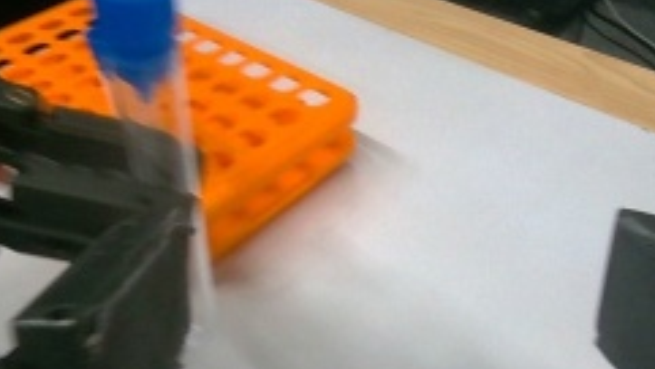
Estimate the camera's range to the spot at pixel (482,269).
Answer:
0.279 meters
depth from camera for the spot at pixel (362,58)
Answer:
0.430 meters
Which is the more faraway one, the spot at pixel (273,109) or the spot at pixel (634,1)?
Answer:
The spot at pixel (634,1)
